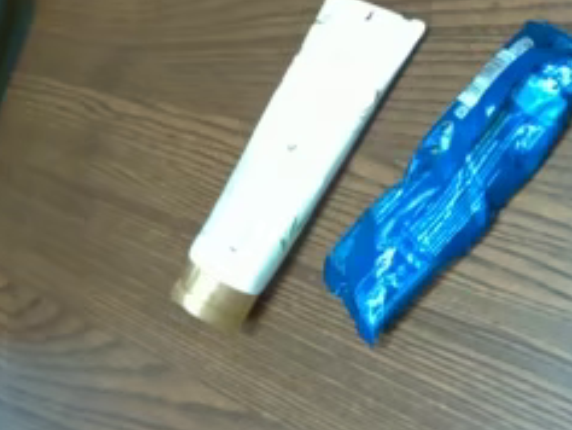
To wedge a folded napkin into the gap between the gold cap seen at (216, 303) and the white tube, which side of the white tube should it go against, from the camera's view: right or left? left
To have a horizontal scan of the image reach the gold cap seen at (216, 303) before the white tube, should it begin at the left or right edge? left
